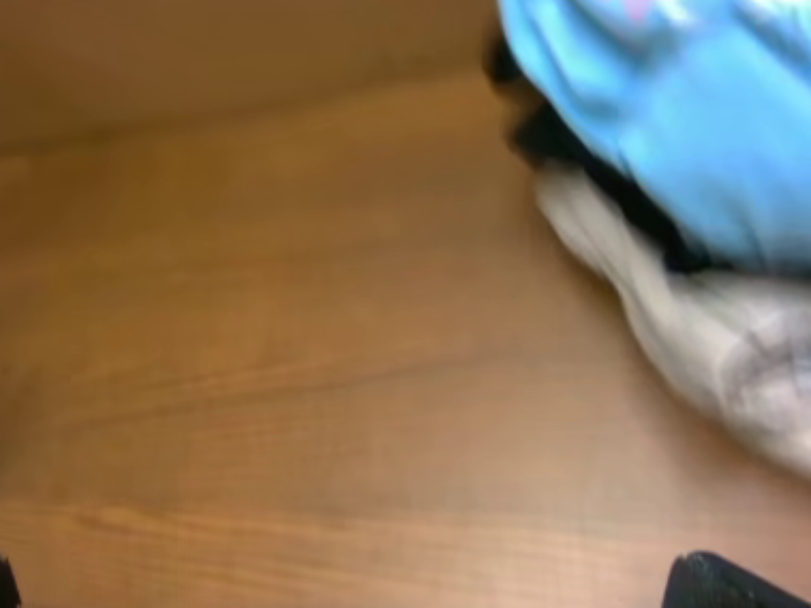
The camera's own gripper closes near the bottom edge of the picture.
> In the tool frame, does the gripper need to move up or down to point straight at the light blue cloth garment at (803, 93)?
Up
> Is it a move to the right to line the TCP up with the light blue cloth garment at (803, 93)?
Yep
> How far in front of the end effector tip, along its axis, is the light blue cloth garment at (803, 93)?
20.4 cm
